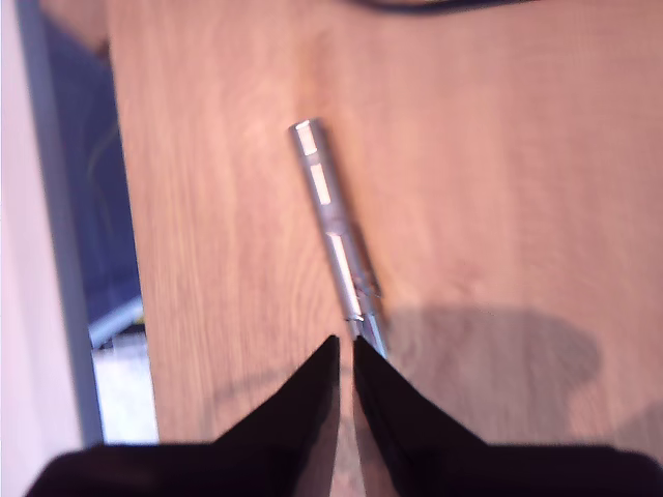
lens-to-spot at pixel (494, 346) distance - 224 mm
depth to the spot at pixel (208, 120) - 223 mm
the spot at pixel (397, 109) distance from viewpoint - 221 mm
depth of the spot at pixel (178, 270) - 227 mm
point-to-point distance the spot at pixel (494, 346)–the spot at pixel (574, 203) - 76 mm
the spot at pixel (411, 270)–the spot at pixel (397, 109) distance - 76 mm
